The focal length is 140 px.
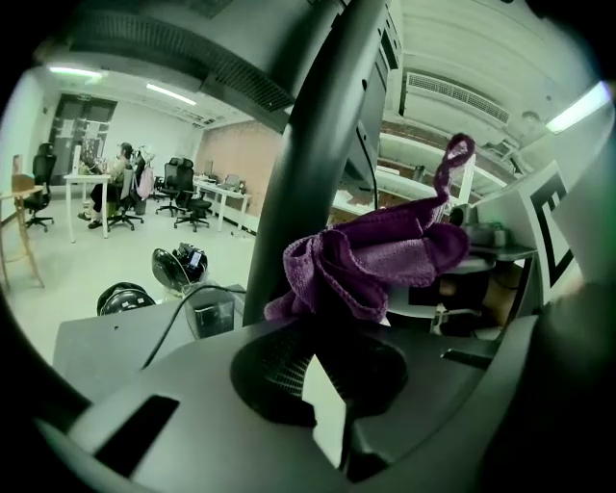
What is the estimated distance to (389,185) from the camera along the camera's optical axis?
59.54 inches

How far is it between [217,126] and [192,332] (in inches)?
207.40

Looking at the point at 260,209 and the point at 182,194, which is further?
the point at 260,209

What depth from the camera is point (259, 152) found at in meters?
2.671

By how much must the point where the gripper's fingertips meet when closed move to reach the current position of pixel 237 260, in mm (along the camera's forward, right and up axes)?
(1590, -892, -150)

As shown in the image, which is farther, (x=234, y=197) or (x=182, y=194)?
(x=234, y=197)

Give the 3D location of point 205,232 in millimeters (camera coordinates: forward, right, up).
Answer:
(2175, -1749, 198)

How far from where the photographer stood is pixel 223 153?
305.9 cm

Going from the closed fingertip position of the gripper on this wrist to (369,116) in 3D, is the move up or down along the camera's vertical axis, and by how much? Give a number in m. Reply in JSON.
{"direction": "up", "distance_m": 0.415}

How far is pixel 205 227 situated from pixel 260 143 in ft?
6.714

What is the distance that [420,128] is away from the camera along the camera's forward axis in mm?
1431

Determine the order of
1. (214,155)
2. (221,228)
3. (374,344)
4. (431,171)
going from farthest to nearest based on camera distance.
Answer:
1. (214,155)
2. (221,228)
3. (431,171)
4. (374,344)

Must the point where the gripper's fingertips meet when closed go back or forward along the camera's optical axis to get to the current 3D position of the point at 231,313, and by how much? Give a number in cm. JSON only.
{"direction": "forward", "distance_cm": 11.3}

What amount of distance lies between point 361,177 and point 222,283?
1.398m

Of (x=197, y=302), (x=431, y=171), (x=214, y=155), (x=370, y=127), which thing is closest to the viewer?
(x=197, y=302)

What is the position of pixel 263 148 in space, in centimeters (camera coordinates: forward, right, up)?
(262.8, -93.3, 197.7)

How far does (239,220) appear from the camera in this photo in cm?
291.1

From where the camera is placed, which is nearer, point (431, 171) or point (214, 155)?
point (431, 171)

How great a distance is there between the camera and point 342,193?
155.7 cm

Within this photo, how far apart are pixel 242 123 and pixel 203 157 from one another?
1.619 metres

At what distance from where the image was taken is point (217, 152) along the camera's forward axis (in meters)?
3.152

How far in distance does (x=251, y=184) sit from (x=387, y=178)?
2.544m

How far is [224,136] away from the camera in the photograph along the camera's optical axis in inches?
120.09

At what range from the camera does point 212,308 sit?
19.2 centimetres

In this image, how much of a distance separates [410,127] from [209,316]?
9.163 feet

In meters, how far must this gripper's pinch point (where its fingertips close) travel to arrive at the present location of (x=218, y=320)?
0.196

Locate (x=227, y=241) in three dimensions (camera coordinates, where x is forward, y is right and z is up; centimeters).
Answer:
(215.6, -129.1, 4.7)
